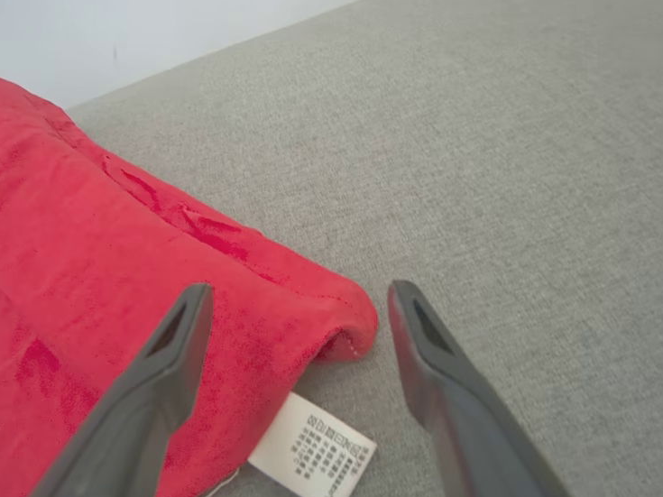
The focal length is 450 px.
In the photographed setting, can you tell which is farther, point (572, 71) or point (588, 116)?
point (572, 71)

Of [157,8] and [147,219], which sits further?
[157,8]

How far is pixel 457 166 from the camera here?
0.694 ft

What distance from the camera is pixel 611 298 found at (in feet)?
0.493

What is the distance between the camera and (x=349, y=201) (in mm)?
211

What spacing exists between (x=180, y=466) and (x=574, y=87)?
9.92 inches

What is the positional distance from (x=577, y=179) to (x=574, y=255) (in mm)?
43

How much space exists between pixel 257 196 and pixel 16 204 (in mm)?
112

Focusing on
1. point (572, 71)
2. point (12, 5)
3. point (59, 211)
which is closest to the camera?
point (59, 211)

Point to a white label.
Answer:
(312,453)

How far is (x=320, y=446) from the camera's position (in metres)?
0.133

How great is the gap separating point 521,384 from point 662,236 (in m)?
0.080

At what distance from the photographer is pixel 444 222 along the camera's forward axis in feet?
0.627

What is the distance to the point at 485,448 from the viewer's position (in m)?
0.066

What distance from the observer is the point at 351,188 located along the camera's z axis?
216mm

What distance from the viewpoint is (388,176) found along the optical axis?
8.53 inches

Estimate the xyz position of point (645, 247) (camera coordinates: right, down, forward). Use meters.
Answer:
(0.113, 0.000, 0.160)

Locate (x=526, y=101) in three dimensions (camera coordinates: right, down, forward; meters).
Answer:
(0.101, -0.075, 0.236)
